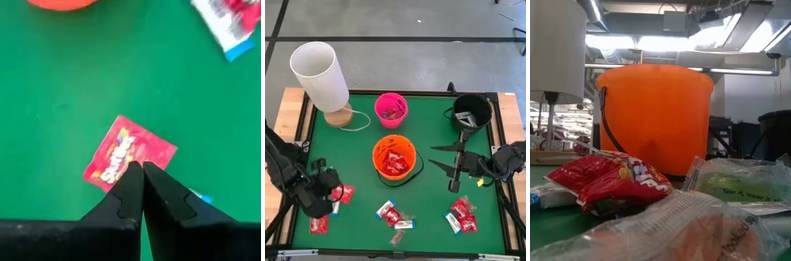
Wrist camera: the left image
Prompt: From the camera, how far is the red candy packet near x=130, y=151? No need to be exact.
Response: That's 0.27 metres.

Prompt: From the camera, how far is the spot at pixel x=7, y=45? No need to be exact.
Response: That's 0.27 metres.

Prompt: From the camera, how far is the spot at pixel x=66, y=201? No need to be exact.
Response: That's 0.26 metres.

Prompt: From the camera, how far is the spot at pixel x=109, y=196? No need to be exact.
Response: That's 0.07 metres.

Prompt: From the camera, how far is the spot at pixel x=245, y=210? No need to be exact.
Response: That's 0.27 metres.

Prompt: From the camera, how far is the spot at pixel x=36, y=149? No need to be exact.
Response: That's 0.26 metres.

